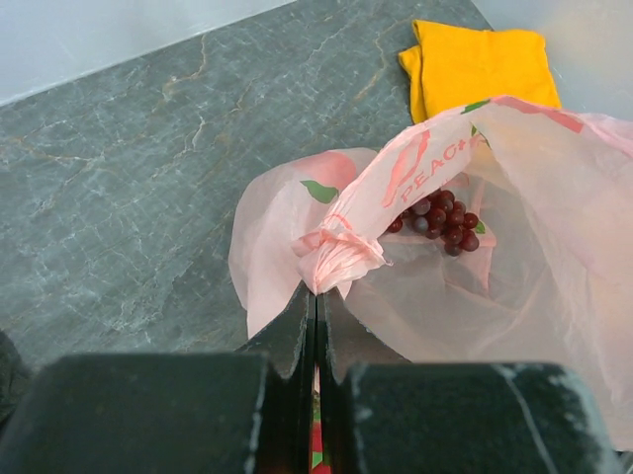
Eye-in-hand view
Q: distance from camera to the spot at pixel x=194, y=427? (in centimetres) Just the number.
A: 3.0
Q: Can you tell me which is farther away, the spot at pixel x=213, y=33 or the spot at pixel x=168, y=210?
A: spot at pixel x=213, y=33
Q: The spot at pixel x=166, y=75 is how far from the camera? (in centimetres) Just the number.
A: 45.6
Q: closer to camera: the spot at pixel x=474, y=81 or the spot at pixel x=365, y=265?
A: spot at pixel x=365, y=265
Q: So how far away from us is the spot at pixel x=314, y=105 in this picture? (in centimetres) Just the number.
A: 49.5
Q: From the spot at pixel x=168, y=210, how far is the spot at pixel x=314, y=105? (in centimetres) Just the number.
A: 22.3
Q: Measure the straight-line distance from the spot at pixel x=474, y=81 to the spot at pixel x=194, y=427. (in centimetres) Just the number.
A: 61.2
